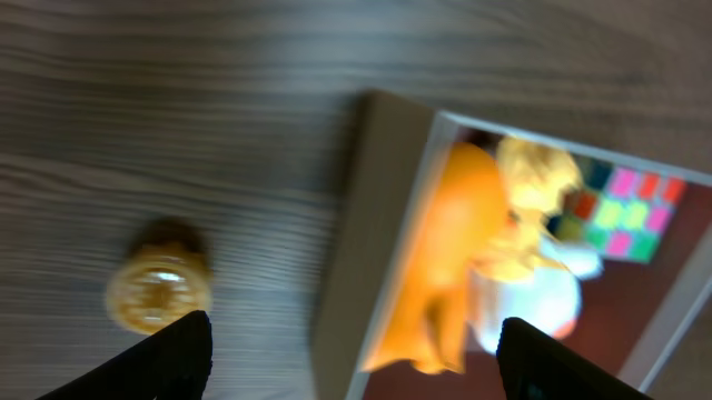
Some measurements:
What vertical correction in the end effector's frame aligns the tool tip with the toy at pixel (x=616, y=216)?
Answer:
Down by 1.1in
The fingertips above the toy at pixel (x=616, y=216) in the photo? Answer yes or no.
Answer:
No
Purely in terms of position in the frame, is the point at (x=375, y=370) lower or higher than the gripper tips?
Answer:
Lower
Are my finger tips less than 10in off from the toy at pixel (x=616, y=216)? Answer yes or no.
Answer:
Yes
